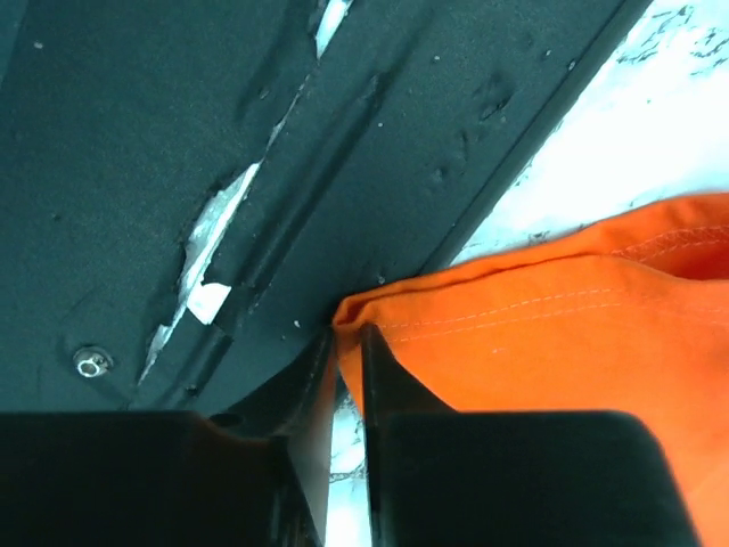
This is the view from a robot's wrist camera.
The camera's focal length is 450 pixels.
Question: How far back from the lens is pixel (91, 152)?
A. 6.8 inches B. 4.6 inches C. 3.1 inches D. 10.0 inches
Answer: B. 4.6 inches

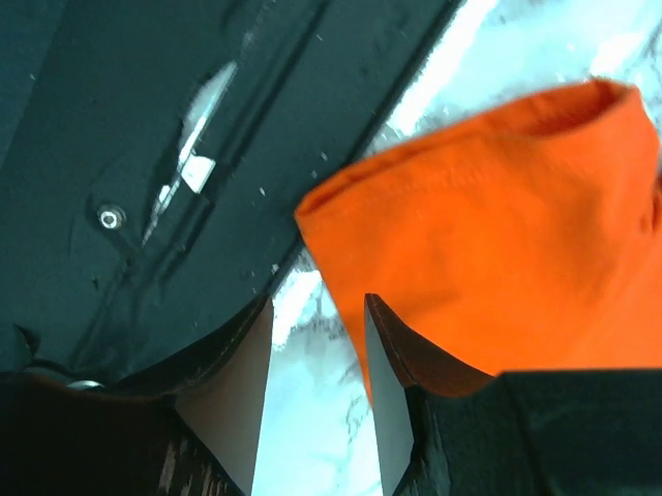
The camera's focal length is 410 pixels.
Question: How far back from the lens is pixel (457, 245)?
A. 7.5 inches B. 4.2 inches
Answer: A. 7.5 inches

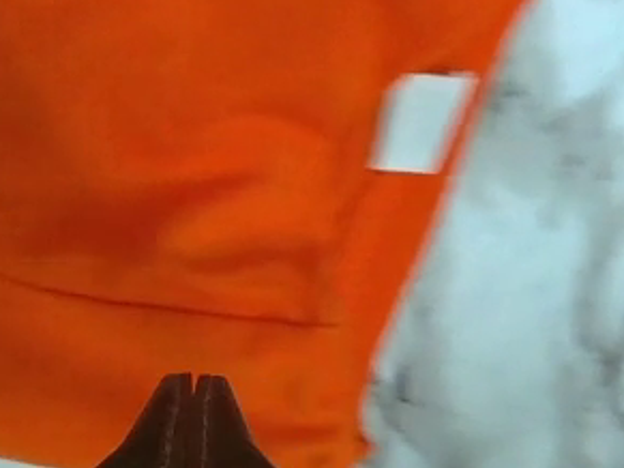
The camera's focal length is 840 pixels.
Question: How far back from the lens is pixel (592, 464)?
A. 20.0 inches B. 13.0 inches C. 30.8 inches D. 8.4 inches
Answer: B. 13.0 inches

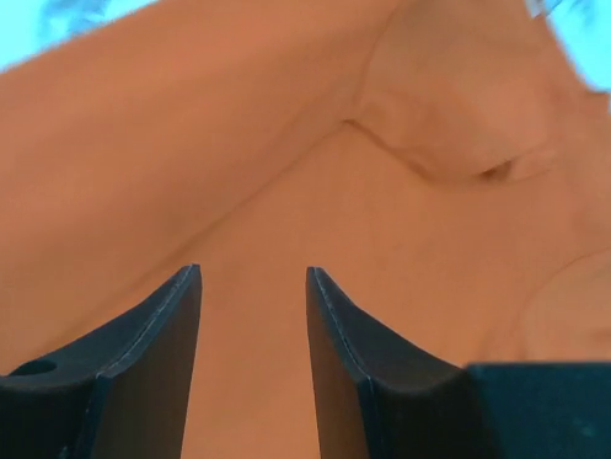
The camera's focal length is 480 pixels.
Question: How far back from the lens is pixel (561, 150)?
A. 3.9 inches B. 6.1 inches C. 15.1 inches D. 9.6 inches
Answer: C. 15.1 inches

